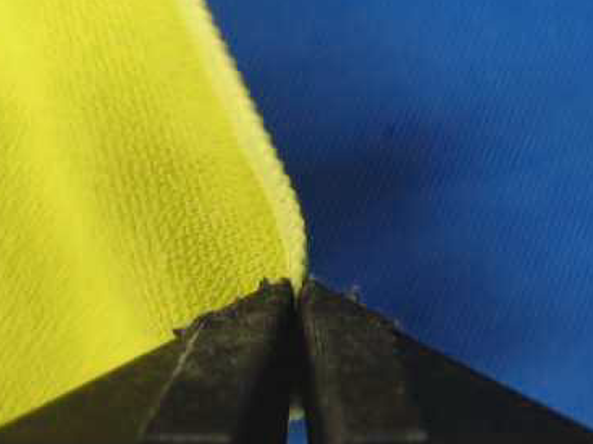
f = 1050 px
distance camera the spot at 215,322 -> 12.7 cm
What's the camera's distance to the spot at 52,21? -> 19.0 cm
How far away does the spot at 441,301 sit from the point where this was shot? -> 21.8 cm
Range to the spot at 286,376? -> 13.4 cm
The spot at 580,112 or the spot at 117,87, farther from camera? -> The spot at 580,112
From the camera, how far is the spot at 29,212? -> 19.4 cm
The spot at 29,212 to the spot at 215,322, how far? -> 7.9 cm
